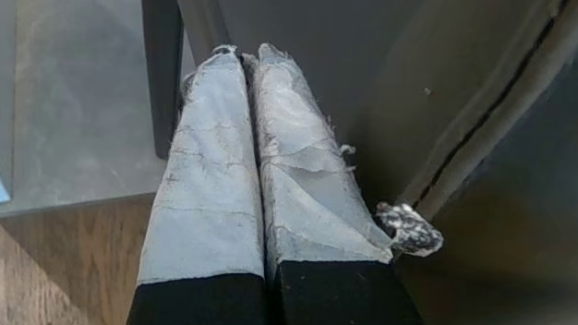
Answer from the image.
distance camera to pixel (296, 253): 8.8 cm
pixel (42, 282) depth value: 76.1 cm
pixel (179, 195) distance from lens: 9.7 cm
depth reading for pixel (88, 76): 93.3 cm
